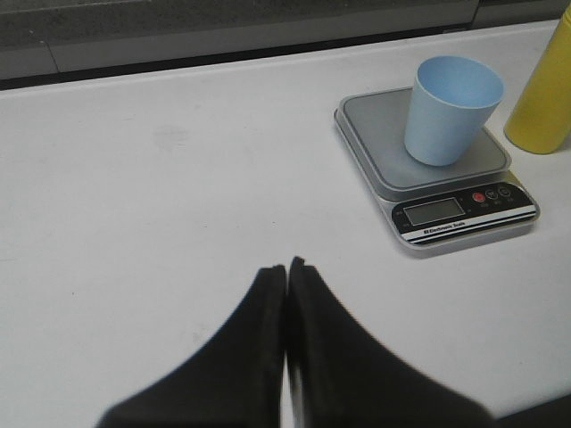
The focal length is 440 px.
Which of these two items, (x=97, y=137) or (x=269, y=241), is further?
(x=97, y=137)

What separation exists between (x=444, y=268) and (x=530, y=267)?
0.259 feet

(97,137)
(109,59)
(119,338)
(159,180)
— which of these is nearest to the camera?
(119,338)

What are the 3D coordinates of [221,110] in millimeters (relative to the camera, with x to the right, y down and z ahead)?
(-79, -103, 536)

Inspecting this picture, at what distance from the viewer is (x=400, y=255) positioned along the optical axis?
0.407m

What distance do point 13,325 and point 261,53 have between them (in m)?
0.440

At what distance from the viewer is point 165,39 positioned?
55.6 cm

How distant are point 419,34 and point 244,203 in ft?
1.382

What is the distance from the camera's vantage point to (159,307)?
366 mm

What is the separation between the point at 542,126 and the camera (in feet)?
1.559

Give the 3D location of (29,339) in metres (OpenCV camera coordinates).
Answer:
(-0.201, 0.114, 0.346)

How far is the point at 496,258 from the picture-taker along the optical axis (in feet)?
1.340

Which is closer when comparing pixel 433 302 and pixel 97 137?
pixel 433 302

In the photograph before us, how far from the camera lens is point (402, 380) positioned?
0.067m

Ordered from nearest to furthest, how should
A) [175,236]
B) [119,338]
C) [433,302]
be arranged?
[119,338] → [433,302] → [175,236]

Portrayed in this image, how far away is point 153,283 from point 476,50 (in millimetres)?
548

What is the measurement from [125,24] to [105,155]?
0.545ft

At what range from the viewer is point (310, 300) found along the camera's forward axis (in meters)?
0.101

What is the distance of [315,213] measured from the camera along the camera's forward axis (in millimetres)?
436

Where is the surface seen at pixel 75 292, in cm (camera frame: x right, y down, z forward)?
(-17.8, 8.4, 37.3)

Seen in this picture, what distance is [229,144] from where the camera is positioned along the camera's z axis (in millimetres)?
496

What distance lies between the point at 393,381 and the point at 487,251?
38.7 cm

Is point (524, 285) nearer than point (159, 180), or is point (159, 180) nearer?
point (524, 285)
